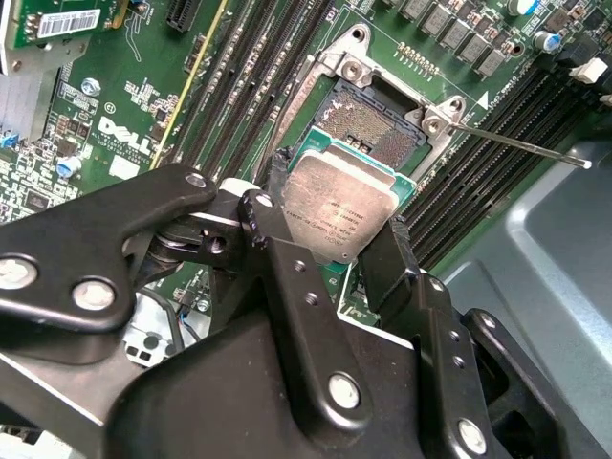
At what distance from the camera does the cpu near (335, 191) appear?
About 138 mm
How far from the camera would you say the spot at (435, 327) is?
About 95 mm
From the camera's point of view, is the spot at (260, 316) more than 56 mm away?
Yes
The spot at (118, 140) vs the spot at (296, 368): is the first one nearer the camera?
No
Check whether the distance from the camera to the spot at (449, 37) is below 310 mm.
Yes
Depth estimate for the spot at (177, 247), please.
About 102 mm
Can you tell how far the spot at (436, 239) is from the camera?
About 214 mm
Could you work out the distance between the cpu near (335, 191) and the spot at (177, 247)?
About 61 mm
